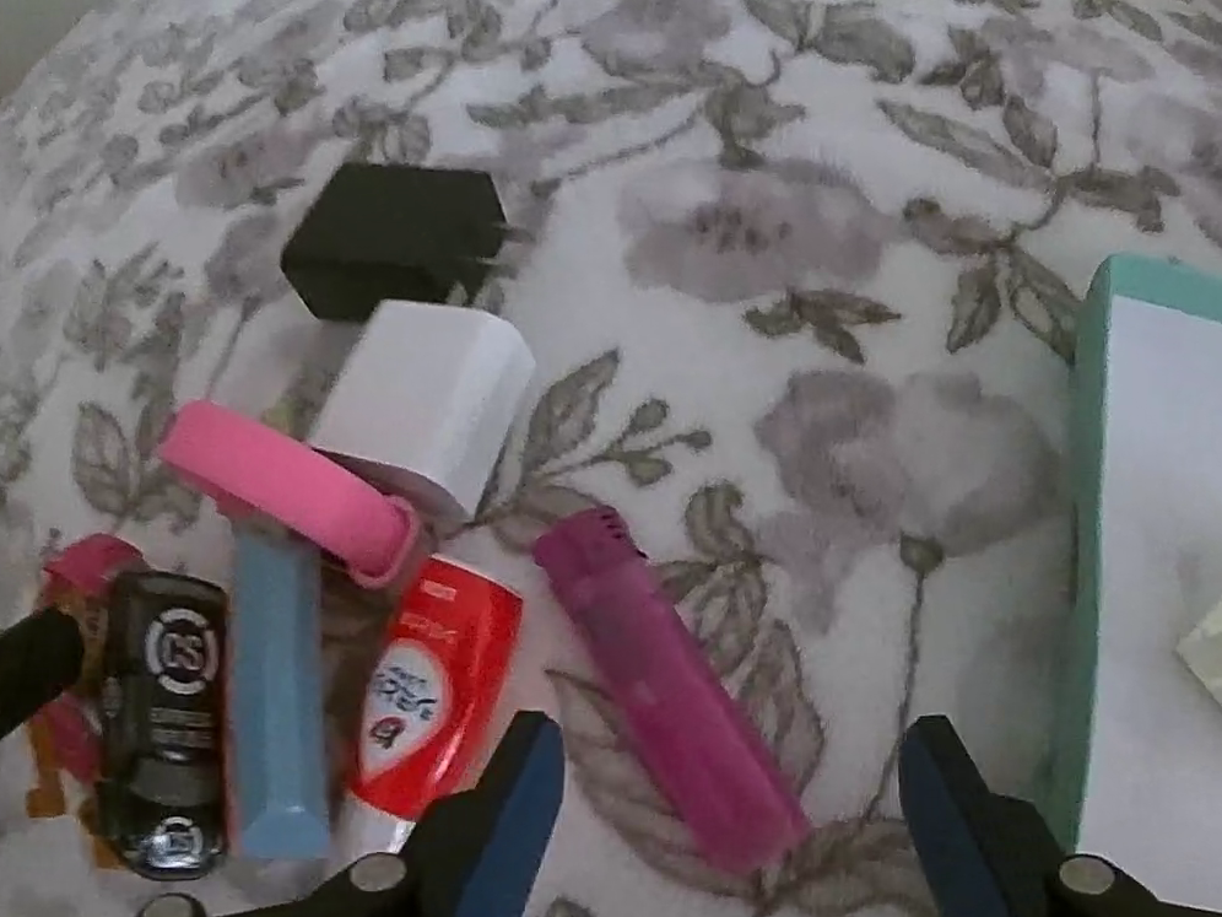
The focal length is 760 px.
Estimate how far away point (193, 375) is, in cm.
19.5
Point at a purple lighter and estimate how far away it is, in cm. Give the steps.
Pixel: (699, 746)
Edges: (556, 525), (774, 861)
Size in pixels = √((774 − 556)² + (861 − 525)²) = 401 px
Physical size ≈ 8.0 cm
Distance = focal length × physical size / size in pixels = 760 × 8.0 / 401 = 15.2 cm
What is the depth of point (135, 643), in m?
0.13
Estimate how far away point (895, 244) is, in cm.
18.8
